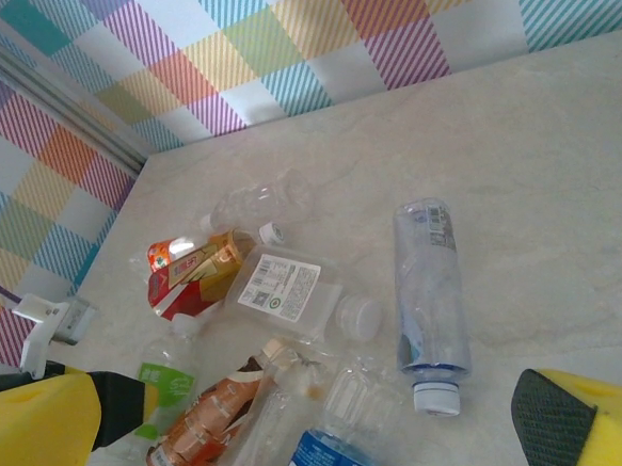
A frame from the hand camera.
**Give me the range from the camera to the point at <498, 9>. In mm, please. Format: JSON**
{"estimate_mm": 451}

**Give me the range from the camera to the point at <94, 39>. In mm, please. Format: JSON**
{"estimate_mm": 644}

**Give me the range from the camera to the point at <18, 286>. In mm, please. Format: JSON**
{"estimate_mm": 730}

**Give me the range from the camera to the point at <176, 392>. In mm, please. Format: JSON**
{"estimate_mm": 423}

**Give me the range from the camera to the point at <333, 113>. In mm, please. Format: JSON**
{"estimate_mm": 612}

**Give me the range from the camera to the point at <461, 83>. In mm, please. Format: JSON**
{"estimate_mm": 504}

